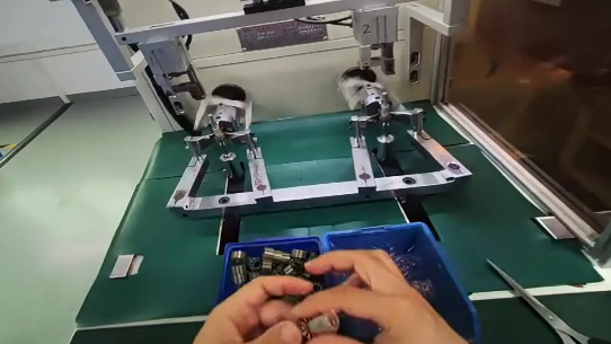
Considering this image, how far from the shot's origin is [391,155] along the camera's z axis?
63.5 cm

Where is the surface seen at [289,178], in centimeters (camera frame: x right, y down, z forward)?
(-3.1, 1.3, 68.3)

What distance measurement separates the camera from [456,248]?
51.4 centimetres

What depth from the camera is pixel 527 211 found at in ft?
1.778

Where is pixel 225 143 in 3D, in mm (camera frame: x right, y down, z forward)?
(-134, -60, 591)

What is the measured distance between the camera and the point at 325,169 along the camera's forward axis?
0.656 m

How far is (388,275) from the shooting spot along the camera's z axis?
1.081ft

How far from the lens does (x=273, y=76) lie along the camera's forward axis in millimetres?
657

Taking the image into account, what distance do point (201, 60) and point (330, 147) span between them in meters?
0.337

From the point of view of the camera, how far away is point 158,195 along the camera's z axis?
2.120 feet

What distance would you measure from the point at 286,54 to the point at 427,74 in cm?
29.4

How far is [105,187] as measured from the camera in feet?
6.236

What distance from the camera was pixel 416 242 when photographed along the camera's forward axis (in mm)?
491

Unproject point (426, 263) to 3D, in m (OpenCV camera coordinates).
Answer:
(0.134, 0.129, 0.477)
